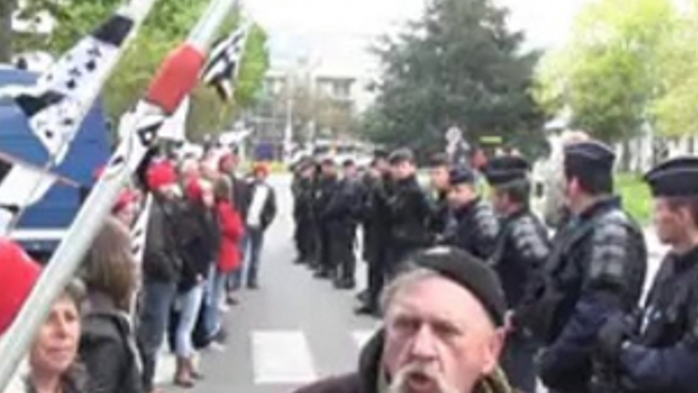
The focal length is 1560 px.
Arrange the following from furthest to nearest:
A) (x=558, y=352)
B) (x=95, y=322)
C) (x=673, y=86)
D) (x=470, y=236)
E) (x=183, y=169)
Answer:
(x=673, y=86)
(x=183, y=169)
(x=470, y=236)
(x=558, y=352)
(x=95, y=322)

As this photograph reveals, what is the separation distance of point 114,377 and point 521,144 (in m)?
61.3

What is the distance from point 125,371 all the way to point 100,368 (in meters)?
0.12

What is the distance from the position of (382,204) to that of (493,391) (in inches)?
598

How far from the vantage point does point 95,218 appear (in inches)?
90.6

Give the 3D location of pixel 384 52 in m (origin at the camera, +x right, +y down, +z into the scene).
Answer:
(1.60, -6.47, 70.16)

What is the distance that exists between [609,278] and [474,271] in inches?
141

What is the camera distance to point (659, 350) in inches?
220

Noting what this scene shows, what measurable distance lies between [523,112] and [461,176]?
54.7 m

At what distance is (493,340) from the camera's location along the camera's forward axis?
3.10 metres

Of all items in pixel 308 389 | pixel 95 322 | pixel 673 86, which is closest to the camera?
pixel 308 389

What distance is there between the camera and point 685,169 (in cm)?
582

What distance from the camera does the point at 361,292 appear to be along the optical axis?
2176cm

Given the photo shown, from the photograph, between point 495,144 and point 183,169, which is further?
point 495,144

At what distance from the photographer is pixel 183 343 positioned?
1353cm

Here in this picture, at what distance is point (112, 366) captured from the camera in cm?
517

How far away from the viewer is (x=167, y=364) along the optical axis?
14229mm

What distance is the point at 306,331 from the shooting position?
17305mm

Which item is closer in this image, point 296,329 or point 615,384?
point 615,384

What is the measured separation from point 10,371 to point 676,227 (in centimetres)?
381

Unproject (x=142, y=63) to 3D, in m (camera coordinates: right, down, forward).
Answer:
(-5.78, -3.71, 43.40)

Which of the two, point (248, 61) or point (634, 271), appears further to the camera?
point (248, 61)

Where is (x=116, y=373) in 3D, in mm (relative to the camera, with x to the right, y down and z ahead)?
(-779, 593, 5186)
